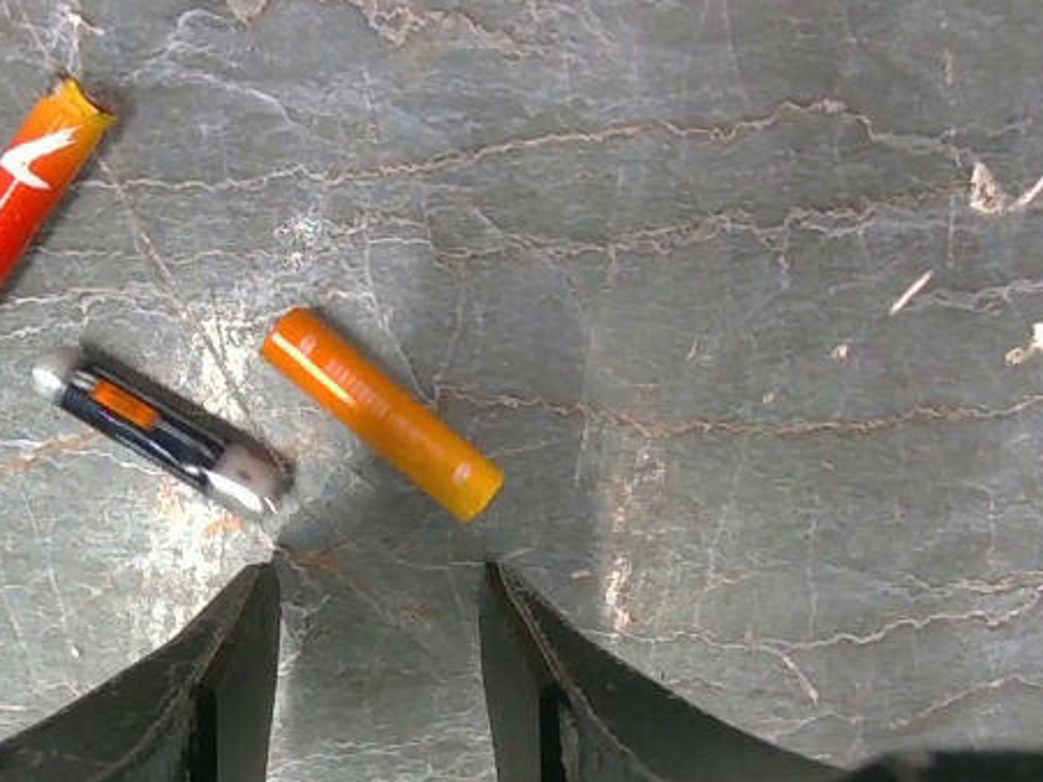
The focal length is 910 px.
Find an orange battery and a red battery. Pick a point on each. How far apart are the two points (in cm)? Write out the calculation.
Orange battery: pixel (304, 348), depth ≈ 14.4 cm
Red battery: pixel (47, 153), depth ≈ 13.6 cm
Gap in the image plane ≈ 4.8 cm
Depth gap = 14.4 - 13.6 = 0.8 cm
Straight-line distance = √(gap in the image plane² + depth gap²) = √(4.8² + 0.8²) = 4.9 cm
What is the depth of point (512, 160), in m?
0.140
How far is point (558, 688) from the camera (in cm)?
9.4
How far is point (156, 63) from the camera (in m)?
0.142
